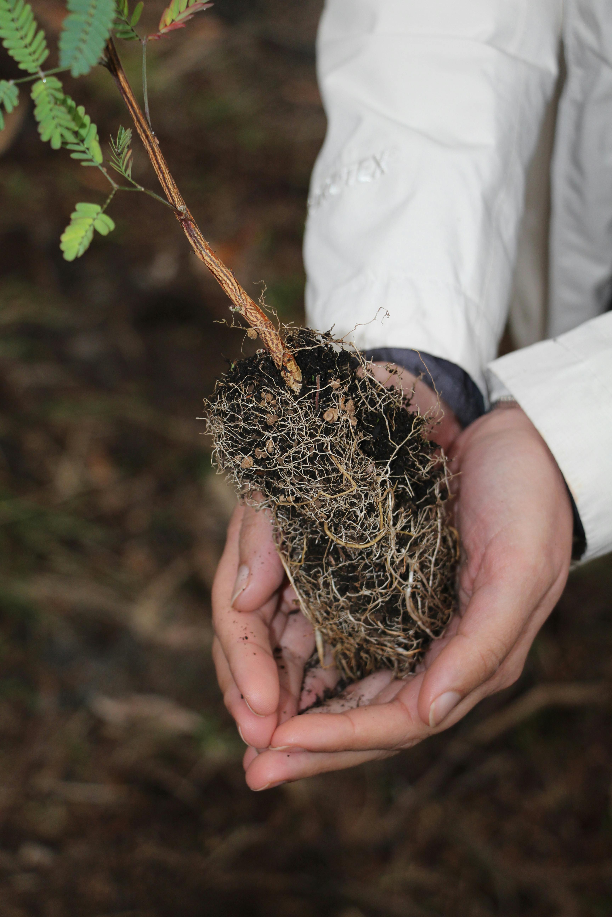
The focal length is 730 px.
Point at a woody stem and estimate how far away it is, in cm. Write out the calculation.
Pixel: (195, 234)
Edge pixels: (107, 41), (294, 391)
Apparent size = √((294 - 107)² + (391 - 41)²) = 397 px
True size ≈ 13.7 cm
Depth = focal length × true size / apparent size = 730 × 13.7 / 397 = 25.2 cm
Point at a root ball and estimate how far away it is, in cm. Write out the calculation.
Pixel: (343, 500)
Edge pixels: (266, 354), (418, 662)
Apparent size = √((418 - 266)² + (662 - 354)²) = 343 px
True size ≈ 14.2 cm
Depth = focal length × true size / apparent size = 730 × 14.2 / 343 = 30.2 cm
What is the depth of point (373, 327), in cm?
34.5
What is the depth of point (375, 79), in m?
0.345
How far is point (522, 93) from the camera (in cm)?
34.7
